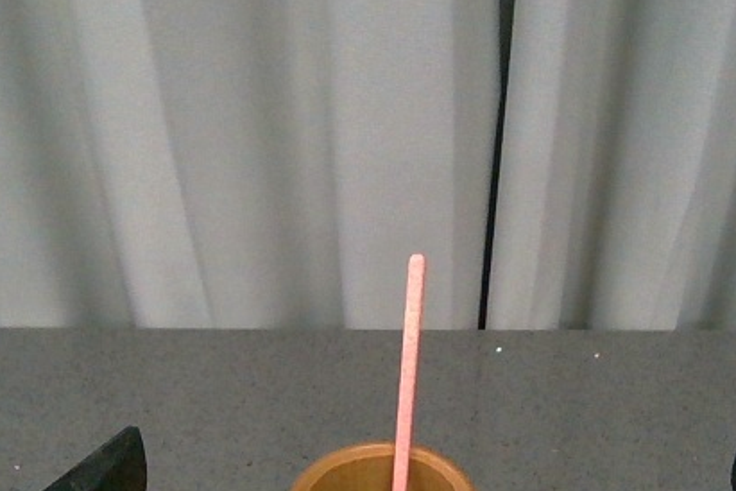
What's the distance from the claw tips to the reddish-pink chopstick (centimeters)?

21.2 cm

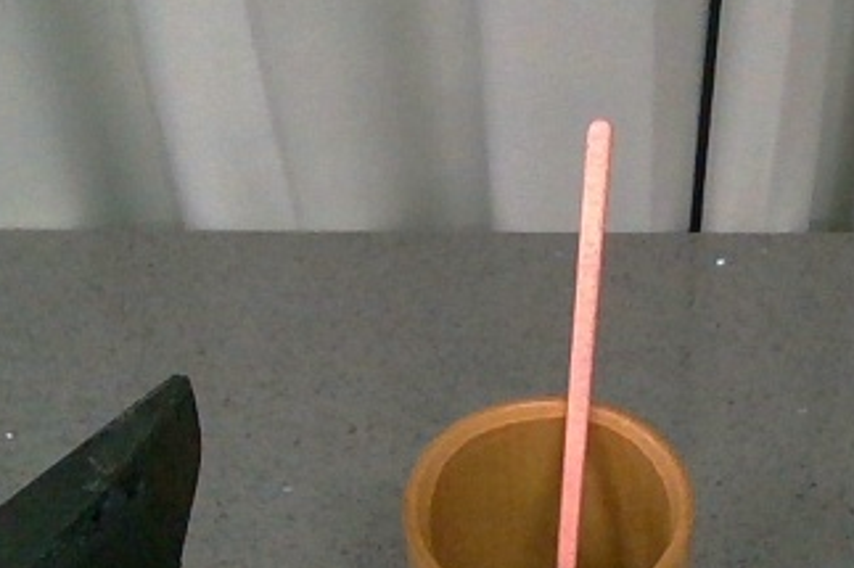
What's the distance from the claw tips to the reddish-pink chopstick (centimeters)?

21.2 cm

